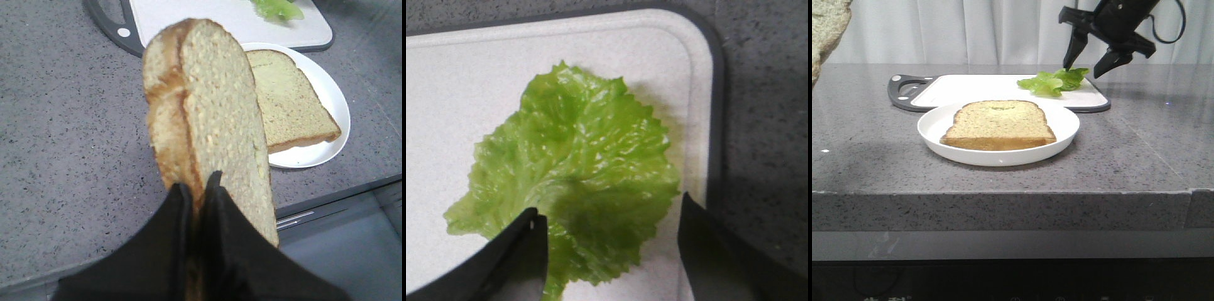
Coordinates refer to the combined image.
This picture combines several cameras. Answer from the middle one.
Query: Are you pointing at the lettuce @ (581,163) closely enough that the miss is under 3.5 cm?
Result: Yes
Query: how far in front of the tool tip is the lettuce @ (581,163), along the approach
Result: Around 3.1 cm forward.
